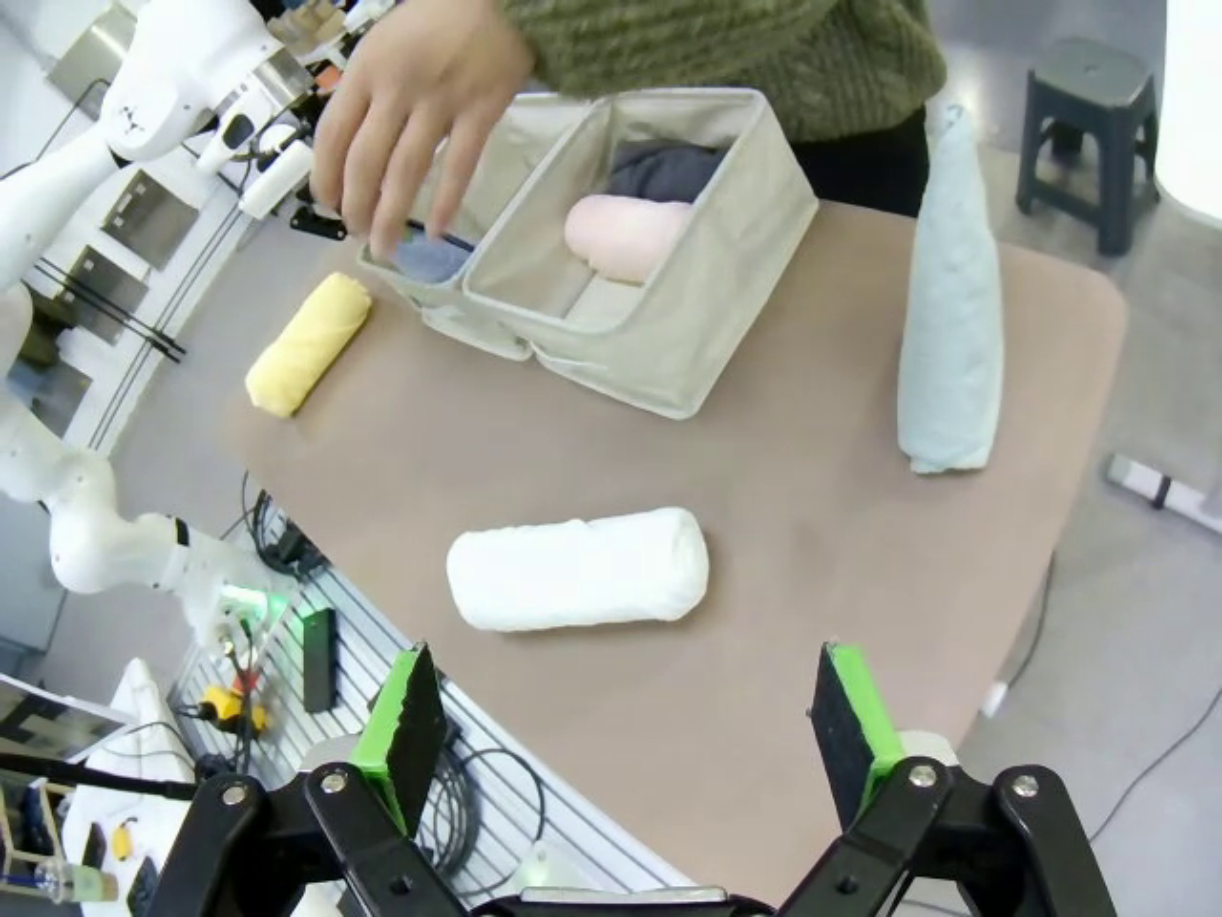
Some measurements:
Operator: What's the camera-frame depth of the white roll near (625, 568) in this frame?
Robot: 51.0 cm
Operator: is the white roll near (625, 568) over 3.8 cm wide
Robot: yep
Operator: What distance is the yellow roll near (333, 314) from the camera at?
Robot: 90.1 cm
